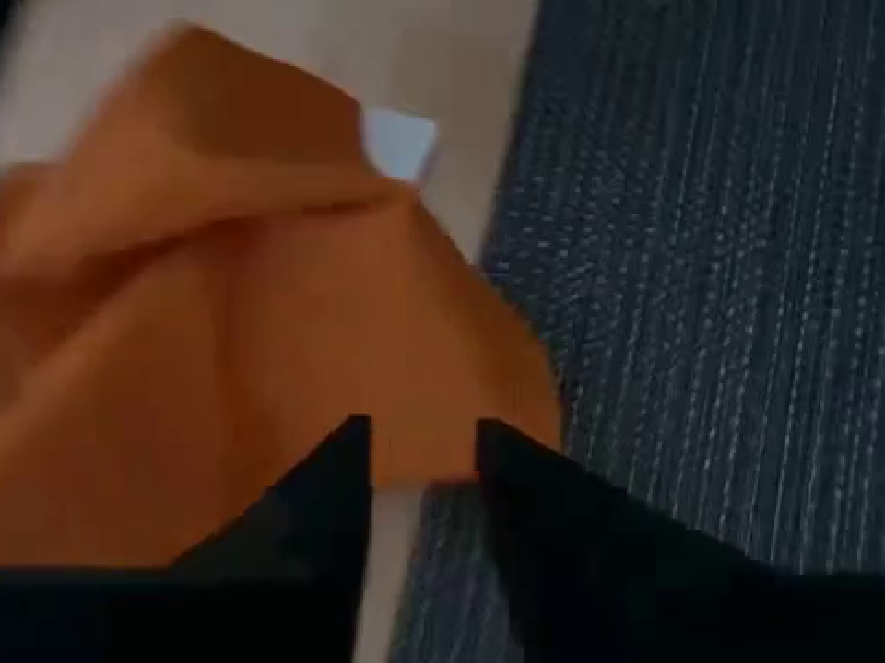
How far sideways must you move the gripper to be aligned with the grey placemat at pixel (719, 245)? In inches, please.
4.5 inches to the right

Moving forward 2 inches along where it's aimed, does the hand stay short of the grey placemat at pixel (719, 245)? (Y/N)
Y

